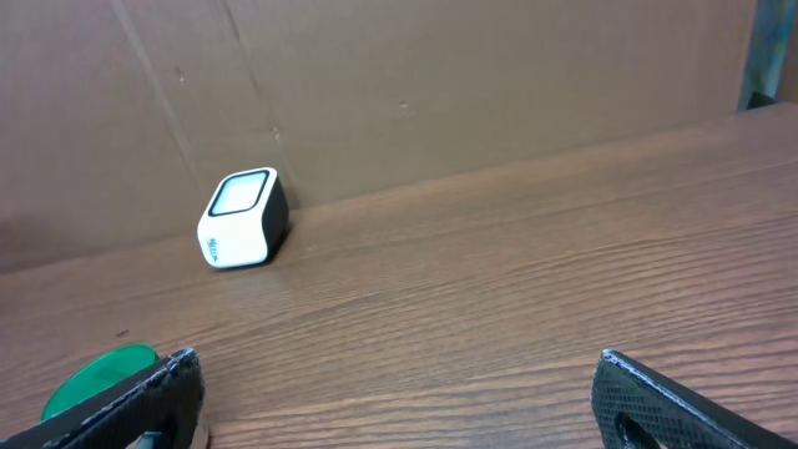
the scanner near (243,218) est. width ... 11.9 cm.
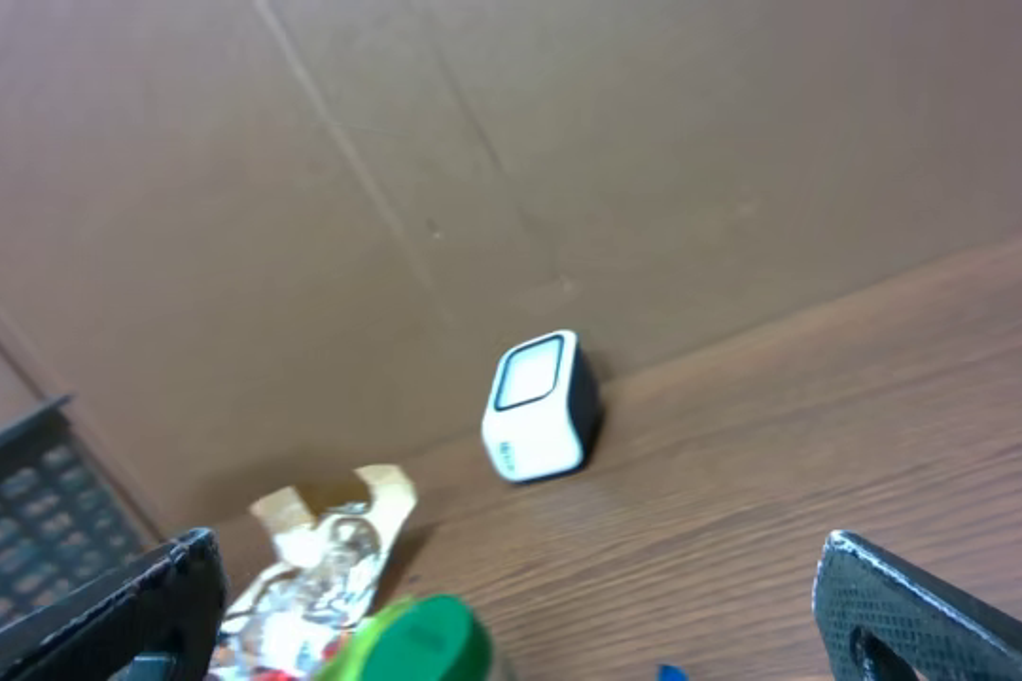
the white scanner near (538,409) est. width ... 12.0 cm.
